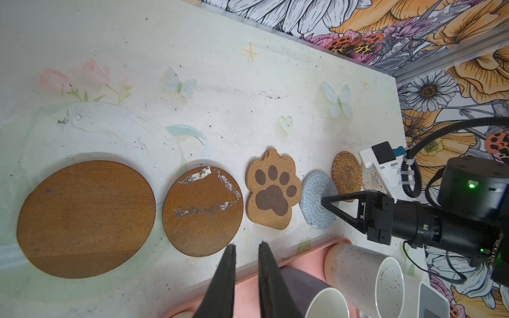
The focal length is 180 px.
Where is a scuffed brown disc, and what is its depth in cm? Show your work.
Pixel: (202, 212)
Endpoints: (162, 211), (243, 211)
Apparent size = 243 - 162 = 81 px
Actual size ≈ 10.8 cm
Distance from the camera = focal length × actual size / apparent size = 180 × 10.8 / 81 = 24.0 cm
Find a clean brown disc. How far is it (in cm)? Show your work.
Pixel: (85, 217)
Endpoints: (60, 169), (112, 269)
Apparent size = √((112 - 60)² + (269 - 169)²) = 113 px
Actual size ≈ 11.0 cm
Distance from the camera = focal length × actual size / apparent size = 180 × 11.0 / 113 = 17.5 cm
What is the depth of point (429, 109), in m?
0.595
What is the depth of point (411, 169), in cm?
29.6
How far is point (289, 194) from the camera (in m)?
0.319
